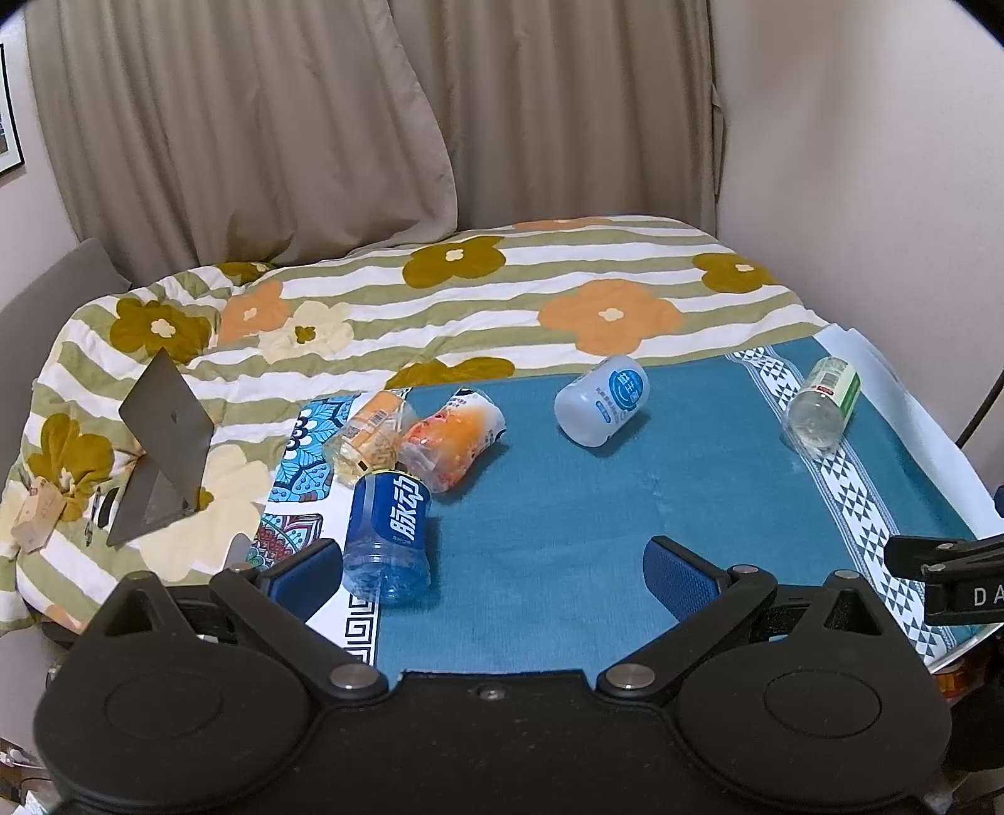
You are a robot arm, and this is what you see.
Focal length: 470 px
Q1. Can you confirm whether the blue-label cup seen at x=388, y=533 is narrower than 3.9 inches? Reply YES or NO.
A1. YES.

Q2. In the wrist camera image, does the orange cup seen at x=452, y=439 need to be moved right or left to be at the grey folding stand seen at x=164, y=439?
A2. left

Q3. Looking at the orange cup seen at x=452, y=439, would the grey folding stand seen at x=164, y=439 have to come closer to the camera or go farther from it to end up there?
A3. closer

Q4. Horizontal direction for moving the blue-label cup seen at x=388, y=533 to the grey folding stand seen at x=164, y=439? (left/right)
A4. left

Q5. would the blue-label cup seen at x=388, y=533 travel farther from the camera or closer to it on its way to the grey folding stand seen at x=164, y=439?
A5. farther

